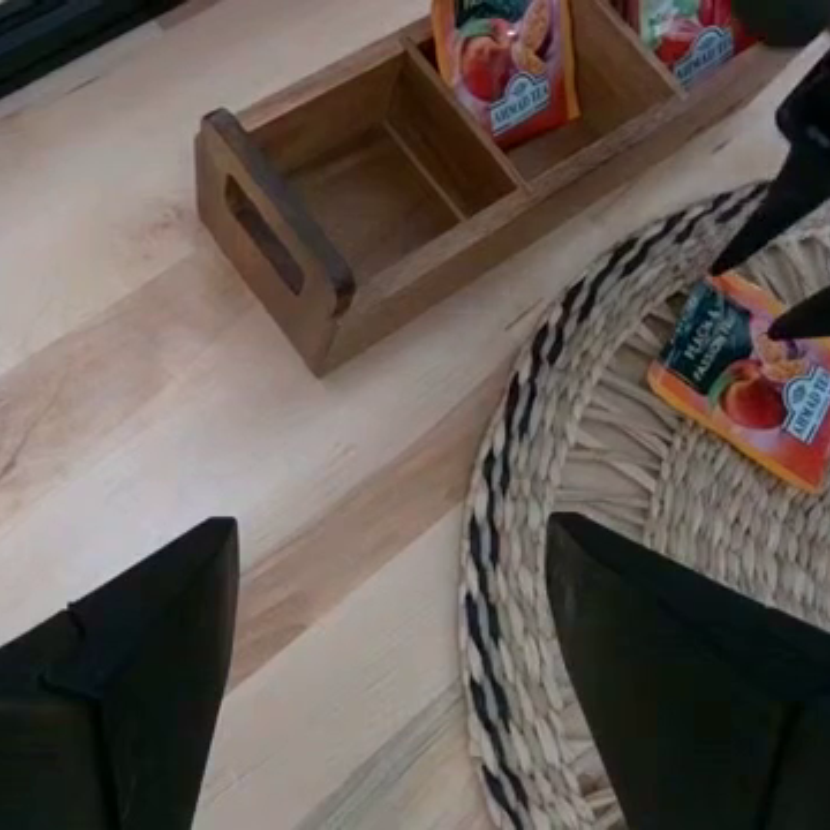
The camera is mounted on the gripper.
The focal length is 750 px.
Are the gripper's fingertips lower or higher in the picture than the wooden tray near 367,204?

Lower

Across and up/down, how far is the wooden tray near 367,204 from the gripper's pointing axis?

Right: 0.003 metres, then up: 0.037 metres

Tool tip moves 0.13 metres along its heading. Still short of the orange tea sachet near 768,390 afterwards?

Yes

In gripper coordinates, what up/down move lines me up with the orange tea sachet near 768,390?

Down: 0.029 metres

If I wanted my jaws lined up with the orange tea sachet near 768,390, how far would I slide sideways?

Right: 0.154 metres

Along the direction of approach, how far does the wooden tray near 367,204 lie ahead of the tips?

0.195 metres

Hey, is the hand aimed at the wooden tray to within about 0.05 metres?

Yes

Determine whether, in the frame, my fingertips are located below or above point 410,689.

Above

